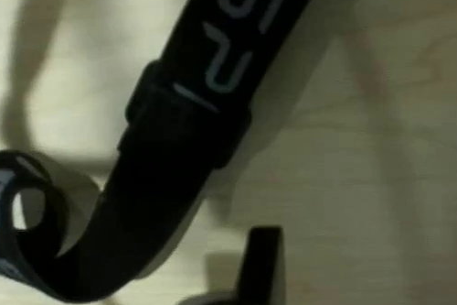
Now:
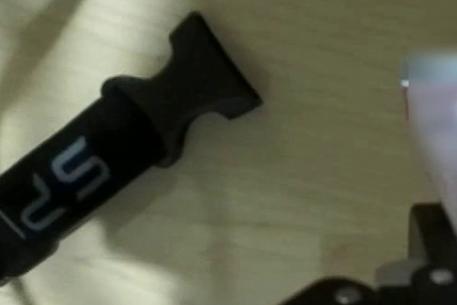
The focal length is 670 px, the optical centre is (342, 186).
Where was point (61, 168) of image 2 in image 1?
[230, 2]
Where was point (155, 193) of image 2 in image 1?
[341, 6]
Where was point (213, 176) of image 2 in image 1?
out of view
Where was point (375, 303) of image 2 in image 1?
on the gripper
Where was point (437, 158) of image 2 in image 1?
out of view
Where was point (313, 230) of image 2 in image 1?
out of view
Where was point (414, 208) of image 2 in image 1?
moved
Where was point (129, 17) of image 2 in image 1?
out of view
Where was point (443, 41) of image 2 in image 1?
out of view
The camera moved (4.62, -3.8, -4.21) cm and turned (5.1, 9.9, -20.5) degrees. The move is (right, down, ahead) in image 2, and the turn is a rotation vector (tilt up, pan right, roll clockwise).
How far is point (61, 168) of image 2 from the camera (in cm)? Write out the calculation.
In image 1: (230, 2)
Lens distortion: small
Without the rotation = (230, 2) rotated by (-5.1, -9.9, 20.5) degrees = (176, 10)
Disparity in y = 10 - 168 = -158 px
Pixels from centre = 10 - 186 = -176 px
Depth = (focal length * move down - pixels from centre * move ahead) / disparity = (670 * (-3.8) - (-176) * (-4.21)) / (-158) = (-2546 - 740.96) / (-158) = -3286.96 / (-158) = 20.8 cm
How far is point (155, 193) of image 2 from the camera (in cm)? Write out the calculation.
In image 1: (341, 6)
Lens distortion: small
Without the rotation = (341, 6) rotated by (-5.1, -9.9, 20.5) degrees = (280, 57)
Disparity in y = 57 - 193 = -136 px
Pixels from centre = 57 - 186 = -129 px
Depth = (focal length * move down - pixels from centre * move ahead) / disparity = (670 * (-3.8) - (-129) * (-4.21)) / (-136) = (-2546 - 543.09) / (-136) = -3089.09 / (-136) = 22.7 cm
